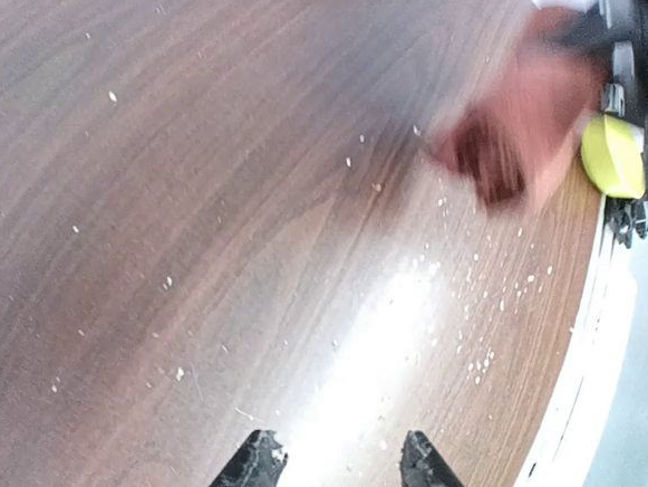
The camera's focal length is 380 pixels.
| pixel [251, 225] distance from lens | 205 mm |
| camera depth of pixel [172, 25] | 205 mm |
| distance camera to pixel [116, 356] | 165 mm |
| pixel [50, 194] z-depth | 163 mm |
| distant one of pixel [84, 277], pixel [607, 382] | pixel [607, 382] |
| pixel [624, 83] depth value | 140 mm |
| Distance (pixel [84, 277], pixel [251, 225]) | 96 mm |
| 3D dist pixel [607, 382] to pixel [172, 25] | 530 mm |
